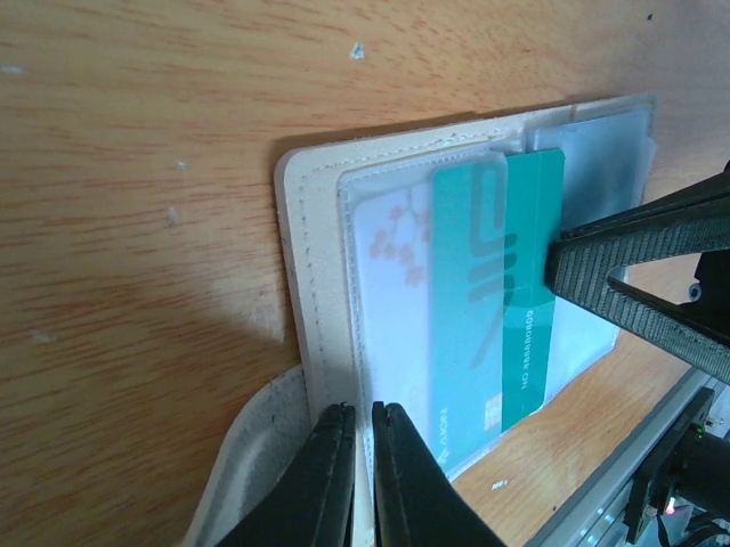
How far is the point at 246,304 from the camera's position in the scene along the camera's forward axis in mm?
79

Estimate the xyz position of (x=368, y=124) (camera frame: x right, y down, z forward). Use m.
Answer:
(0.001, -0.028, 0.087)

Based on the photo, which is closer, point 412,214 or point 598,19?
point 412,214

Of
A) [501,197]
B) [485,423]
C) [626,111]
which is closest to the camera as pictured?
[501,197]

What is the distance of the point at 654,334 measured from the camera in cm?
12.5

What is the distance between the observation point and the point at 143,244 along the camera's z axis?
0.212ft

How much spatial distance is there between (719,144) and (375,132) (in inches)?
11.05

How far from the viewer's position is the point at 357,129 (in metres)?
0.09

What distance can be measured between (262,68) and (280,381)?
5.6cm

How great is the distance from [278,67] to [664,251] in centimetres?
10.9

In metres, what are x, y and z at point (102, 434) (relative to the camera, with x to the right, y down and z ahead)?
(-0.040, 0.025, 0.067)

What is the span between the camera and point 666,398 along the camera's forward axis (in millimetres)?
356

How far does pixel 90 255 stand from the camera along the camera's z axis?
0.199 feet

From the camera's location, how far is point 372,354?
9.7cm

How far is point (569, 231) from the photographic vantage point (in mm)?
135

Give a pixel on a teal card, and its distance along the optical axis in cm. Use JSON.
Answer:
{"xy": [479, 296], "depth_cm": 11.6}

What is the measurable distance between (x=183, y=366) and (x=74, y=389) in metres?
0.01

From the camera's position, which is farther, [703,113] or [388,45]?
[703,113]
